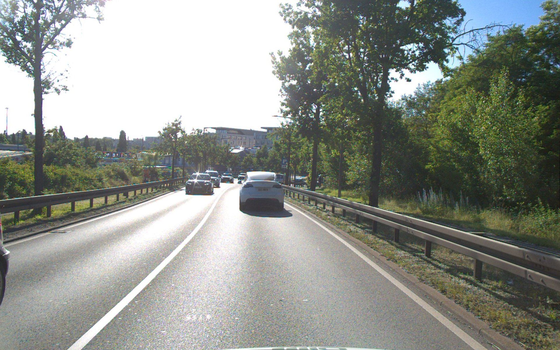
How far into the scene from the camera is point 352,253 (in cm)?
930

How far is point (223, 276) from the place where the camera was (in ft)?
23.2

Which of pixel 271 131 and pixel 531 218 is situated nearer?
pixel 531 218

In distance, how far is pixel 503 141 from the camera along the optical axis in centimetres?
1960

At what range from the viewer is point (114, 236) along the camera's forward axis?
1138 cm

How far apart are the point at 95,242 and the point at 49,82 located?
7.09m

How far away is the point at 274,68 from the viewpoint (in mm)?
27543

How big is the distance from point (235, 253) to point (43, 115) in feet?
29.6

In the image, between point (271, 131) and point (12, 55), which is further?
point (271, 131)

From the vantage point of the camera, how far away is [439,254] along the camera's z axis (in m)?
9.03

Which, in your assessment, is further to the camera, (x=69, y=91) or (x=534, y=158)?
(x=534, y=158)

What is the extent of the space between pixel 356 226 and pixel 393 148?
61.0ft

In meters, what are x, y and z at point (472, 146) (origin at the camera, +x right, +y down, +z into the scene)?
(10.18, -1.31, 25.57)

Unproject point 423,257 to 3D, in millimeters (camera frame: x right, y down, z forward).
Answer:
(2515, 1469, 8495)

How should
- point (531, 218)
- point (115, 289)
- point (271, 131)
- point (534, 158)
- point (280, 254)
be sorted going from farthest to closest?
point (271, 131)
point (534, 158)
point (531, 218)
point (280, 254)
point (115, 289)

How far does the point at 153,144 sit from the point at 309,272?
44.7m

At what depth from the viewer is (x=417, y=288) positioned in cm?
640

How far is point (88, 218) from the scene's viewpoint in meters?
15.0

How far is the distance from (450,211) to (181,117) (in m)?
36.5

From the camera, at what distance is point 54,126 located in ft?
114

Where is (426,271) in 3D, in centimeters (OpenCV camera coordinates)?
(219, 146, 726)

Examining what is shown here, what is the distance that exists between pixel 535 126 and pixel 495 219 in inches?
371

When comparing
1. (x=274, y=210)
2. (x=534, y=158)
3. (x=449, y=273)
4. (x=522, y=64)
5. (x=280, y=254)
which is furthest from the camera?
(x=522, y=64)
